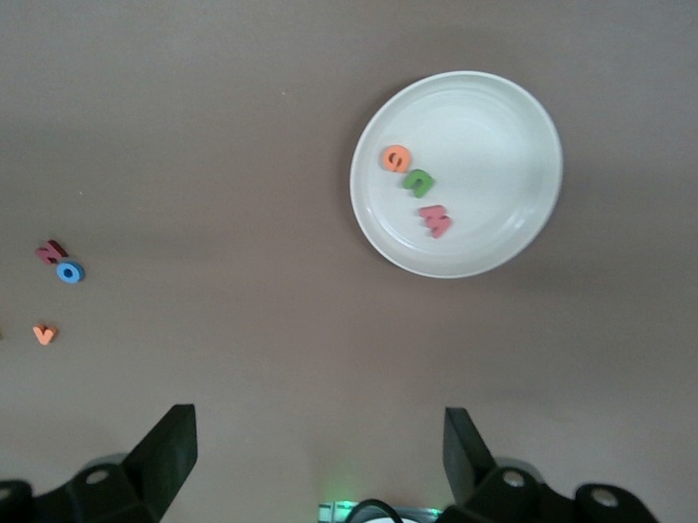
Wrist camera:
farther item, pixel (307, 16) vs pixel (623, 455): Pixel (623, 455)
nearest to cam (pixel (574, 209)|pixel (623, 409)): Pixel (574, 209)
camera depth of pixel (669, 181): 0.417 meters
